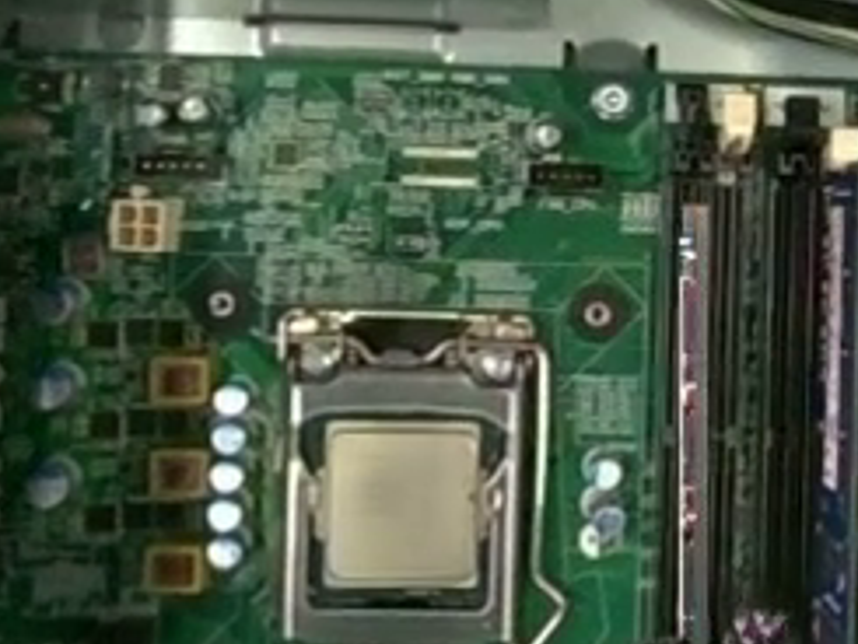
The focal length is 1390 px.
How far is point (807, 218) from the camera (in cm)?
27.8
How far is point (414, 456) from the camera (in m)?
0.273
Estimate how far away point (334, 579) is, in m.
0.271
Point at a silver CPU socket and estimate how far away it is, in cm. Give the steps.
Pixel: (418, 411)
Endpoints: (288, 488), (541, 488)
Size in the image = 541 - 288 = 253 px
Real size: about 4.9 cm
Depth = focal length * real size / size in the image = 1390 * 4.9 / 253 = 26.9 cm
